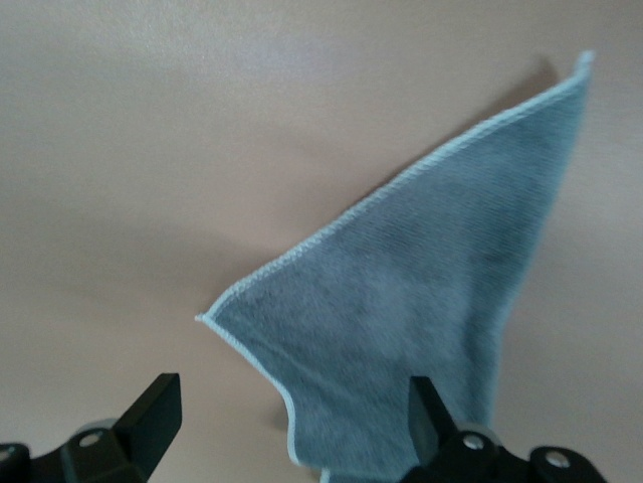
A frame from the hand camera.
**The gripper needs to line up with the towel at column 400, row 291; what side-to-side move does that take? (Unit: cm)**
Right 5.3 centimetres

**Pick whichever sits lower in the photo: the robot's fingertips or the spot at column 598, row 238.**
The robot's fingertips

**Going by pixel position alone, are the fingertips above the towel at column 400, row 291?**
No

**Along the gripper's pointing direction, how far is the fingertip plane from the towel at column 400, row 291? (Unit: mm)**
Around 51 millimetres

